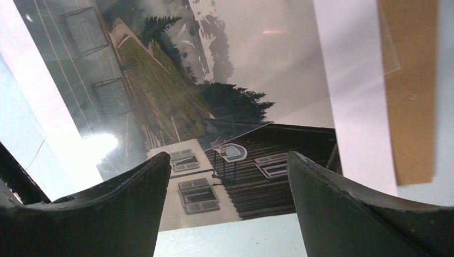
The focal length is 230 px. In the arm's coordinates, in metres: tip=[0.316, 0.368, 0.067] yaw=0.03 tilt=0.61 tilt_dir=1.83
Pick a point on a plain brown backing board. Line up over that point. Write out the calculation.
Plain brown backing board: pixel (410, 16)
Spot straight below the gripper: (237, 133)
Error right in the picture ≈ 0.115 m
Error up in the picture ≈ 0.088 m
Picture right, in the arm's axes = (cos(yaw), sin(yaw)) = (cos(0.03), sin(0.03)) = (1.000, 0.030)
Picture up, in the arm's axes = (-sin(yaw), cos(yaw)) = (-0.030, 1.000)
Move = error right * picture right + error up * picture up = 0.115 * (1.000, 0.030) + 0.088 * (-0.030, 1.000) = (0.112, 0.091) m
Goal = tip + move = (0.316, 0.368) + (0.112, 0.091) = (0.428, 0.459) m
Length of the move = sqrt(0.112^2 + 0.091^2) = 0.144 m
Lined up to begin with (within 0.02 m)? 0.144 >= 0.02, so no
